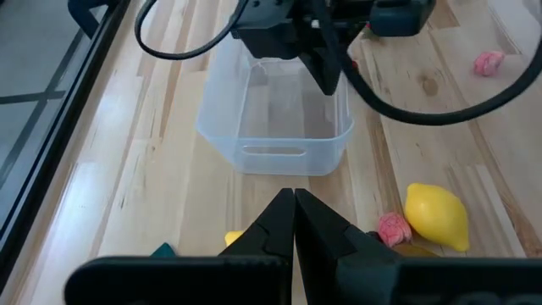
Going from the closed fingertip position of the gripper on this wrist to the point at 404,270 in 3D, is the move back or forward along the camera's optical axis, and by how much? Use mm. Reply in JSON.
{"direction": "back", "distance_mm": 73}

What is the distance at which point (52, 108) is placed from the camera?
1749 mm

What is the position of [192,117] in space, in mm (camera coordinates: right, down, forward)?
(-105, -49, 358)

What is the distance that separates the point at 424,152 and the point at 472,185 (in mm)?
53

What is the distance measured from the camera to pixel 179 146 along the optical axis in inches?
13.30

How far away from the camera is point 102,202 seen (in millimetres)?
314

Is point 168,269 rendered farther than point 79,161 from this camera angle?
No

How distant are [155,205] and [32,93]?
2218 millimetres

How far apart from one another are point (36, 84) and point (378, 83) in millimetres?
2398

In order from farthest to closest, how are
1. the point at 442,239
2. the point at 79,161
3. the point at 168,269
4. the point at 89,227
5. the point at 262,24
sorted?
the point at 79,161, the point at 89,227, the point at 442,239, the point at 262,24, the point at 168,269

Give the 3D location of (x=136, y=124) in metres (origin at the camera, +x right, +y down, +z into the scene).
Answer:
(-0.183, -0.041, 0.366)

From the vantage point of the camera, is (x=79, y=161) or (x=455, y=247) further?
(x=79, y=161)

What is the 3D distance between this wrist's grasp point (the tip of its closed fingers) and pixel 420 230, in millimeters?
176

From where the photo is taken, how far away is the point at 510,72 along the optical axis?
12.57 inches

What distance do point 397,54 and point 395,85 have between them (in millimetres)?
55

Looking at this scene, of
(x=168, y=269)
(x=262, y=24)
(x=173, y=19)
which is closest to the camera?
(x=168, y=269)

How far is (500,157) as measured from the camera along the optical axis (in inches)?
10.71

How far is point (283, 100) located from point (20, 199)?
331 millimetres

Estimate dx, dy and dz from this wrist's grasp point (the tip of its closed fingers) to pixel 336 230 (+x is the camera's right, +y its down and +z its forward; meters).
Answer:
(0.006, 0.000, -0.039)

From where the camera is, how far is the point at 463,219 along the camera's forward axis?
0.735ft

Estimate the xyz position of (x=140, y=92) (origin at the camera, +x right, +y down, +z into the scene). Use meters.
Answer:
(-0.193, -0.090, 0.395)

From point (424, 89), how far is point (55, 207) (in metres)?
0.460

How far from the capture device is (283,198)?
95mm

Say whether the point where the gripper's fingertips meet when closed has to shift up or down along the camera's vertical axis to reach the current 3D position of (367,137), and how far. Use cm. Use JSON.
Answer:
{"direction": "up", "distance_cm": 3.8}

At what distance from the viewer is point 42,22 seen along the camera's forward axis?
2294mm

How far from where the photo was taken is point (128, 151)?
0.345 meters

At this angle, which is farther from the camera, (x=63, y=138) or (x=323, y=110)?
(x=63, y=138)
